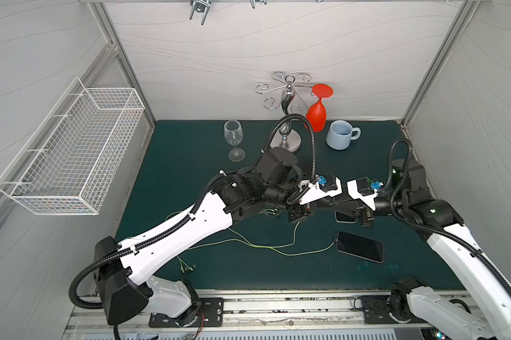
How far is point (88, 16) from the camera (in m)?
0.848
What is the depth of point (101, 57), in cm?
88.6
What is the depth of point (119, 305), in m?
0.397
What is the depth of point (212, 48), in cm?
98.2
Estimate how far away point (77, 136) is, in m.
0.742
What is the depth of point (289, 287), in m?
0.797
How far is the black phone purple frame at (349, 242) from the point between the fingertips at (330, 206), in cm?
30.7
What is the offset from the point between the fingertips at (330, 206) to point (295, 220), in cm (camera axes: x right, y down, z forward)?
-9.0, 1.7, -5.9
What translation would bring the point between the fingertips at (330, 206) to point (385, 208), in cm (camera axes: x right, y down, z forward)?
11.6, -0.5, -3.9
